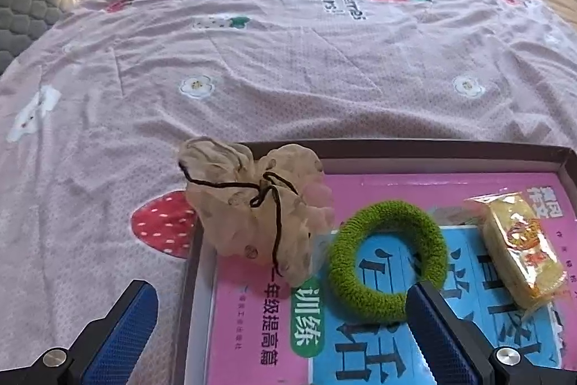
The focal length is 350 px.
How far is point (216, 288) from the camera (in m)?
0.207
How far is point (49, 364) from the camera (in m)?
0.064
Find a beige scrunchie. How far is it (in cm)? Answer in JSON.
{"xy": [263, 208], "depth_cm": 17.9}
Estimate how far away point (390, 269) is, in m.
0.209
